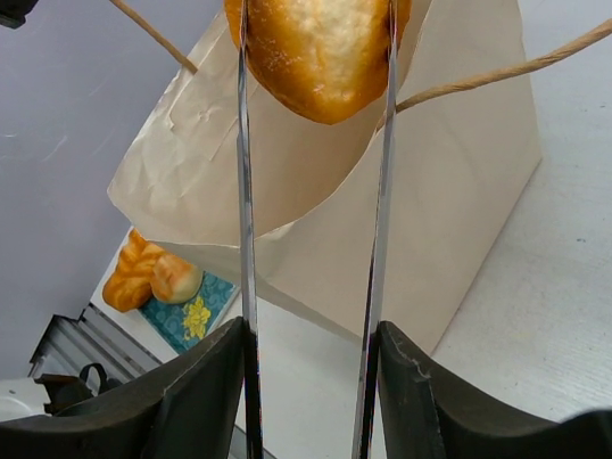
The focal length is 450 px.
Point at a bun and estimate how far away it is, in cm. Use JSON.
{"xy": [315, 51], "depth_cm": 16.3}
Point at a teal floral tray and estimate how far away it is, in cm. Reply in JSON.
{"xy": [182, 325], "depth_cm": 64.5}
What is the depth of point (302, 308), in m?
0.265
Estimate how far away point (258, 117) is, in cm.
31.4
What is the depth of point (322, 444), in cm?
48.1
